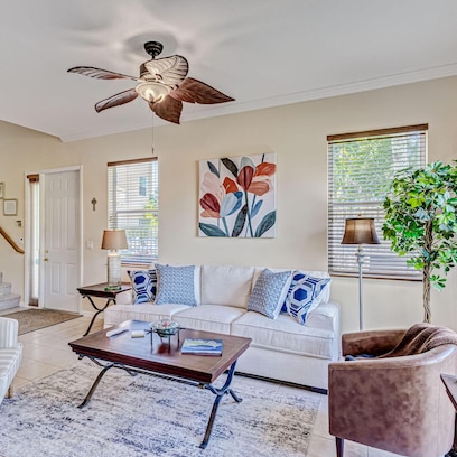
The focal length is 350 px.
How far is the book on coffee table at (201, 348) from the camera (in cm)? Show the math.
Opposite edges: (181, 346), (223, 348)
Actual size ≈ 28.9 cm
Size in the image = √((223 − 181)² + (348 − 346)²) = 42 px
Depth = focal length × actual size ÷ size in the image = 350 × 28.9 ÷ 42 = 240.8 cm
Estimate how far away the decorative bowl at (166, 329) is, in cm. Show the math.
Opposite edges: (150, 328), (179, 328)
Actual size ≈ 21.7 cm
Size in the image = 179 − 150 = 29 px
Depth = focal length × actual size ÷ size in the image = 350 × 21.7 ÷ 29 = 261.9 cm
